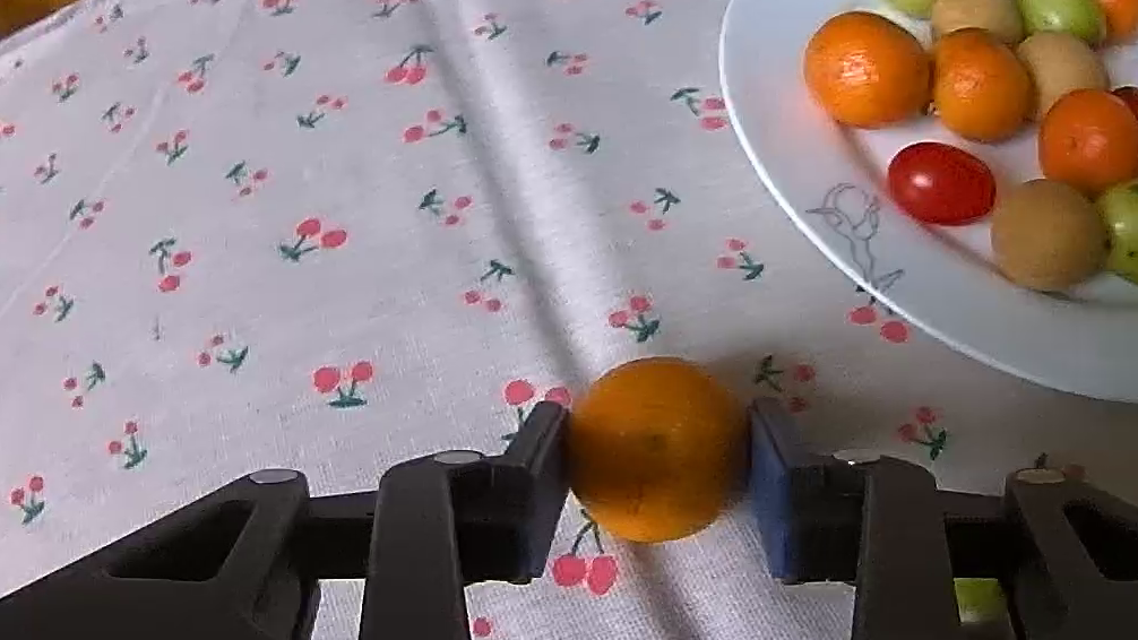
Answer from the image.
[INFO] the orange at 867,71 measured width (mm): 34
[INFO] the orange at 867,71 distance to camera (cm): 21
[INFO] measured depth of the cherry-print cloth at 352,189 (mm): 214
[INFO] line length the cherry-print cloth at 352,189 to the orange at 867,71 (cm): 14
